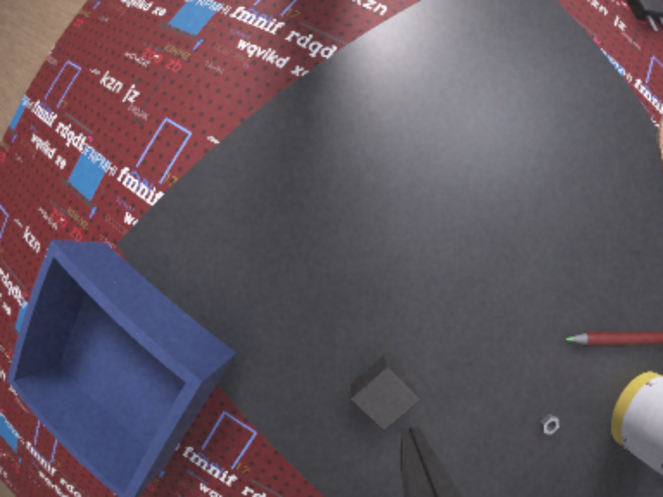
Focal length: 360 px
(1) please estimate depth for the cube at (384,394)
Measure in cm.
Solution: 19.2 centimetres
(2) Depth to the bin at (107,368), please. Measure in cm.
Solution: 23.2 centimetres
(3) So how far is the bin at (107,368) from the cube at (384,394)? Measure in cm.
Solution: 20.6 centimetres
